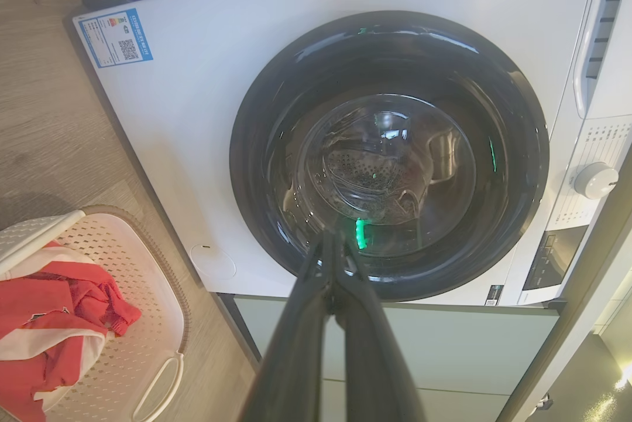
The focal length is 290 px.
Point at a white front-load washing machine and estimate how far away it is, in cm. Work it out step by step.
Location: (418, 125)
Opposite edges: (136, 152), (625, 152)
Apparent size = 625 − 136 = 489 px
Physical size ≈ 78.6 cm
Depth = focal length × physical size / apparent size = 290 × 78.6 / 489 = 46.6 cm
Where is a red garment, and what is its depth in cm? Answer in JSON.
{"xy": [67, 296], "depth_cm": 36.5}
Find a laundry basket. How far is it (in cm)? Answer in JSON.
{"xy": [98, 230], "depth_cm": 38.5}
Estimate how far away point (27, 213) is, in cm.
37.7
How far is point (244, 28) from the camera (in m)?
0.375
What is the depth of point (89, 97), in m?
0.468
